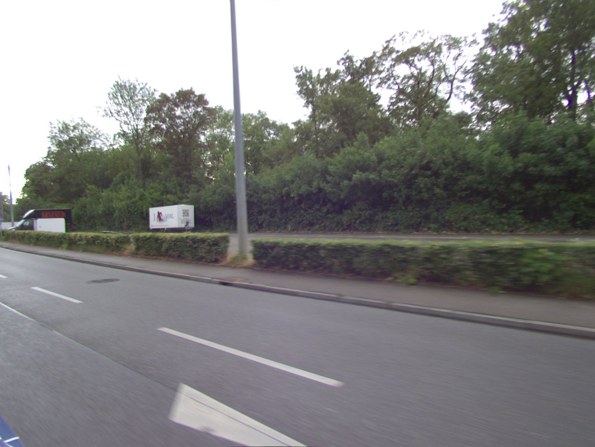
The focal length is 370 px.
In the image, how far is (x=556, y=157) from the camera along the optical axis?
19.4 m

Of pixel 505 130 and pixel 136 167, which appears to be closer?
pixel 505 130

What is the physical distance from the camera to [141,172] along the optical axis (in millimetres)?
52046

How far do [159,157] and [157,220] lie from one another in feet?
53.5

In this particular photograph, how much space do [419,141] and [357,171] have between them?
4339mm

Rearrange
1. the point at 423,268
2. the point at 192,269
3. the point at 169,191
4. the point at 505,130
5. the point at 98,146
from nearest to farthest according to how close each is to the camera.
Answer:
the point at 423,268
the point at 192,269
the point at 505,130
the point at 169,191
the point at 98,146

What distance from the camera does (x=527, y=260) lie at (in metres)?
6.63

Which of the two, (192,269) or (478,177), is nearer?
(192,269)

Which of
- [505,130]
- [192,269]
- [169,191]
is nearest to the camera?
[192,269]

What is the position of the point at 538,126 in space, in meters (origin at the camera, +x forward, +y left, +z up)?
(19.86, -12.34, 4.84)

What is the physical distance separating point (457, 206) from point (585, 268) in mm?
17369

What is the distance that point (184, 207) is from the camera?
39377mm

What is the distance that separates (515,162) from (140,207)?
3825cm

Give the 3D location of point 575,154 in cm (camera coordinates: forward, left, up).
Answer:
(1886, -1344, 326)

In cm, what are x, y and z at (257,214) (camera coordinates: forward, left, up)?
(3506, 380, 86)

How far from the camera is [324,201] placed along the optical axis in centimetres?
3021

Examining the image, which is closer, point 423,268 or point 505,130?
point 423,268

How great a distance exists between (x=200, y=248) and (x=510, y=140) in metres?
18.6

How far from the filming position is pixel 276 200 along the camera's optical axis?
104 feet

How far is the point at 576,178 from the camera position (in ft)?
63.7

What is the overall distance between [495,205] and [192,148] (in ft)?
113

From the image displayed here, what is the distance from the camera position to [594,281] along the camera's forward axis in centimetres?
615

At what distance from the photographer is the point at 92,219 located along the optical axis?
5491cm
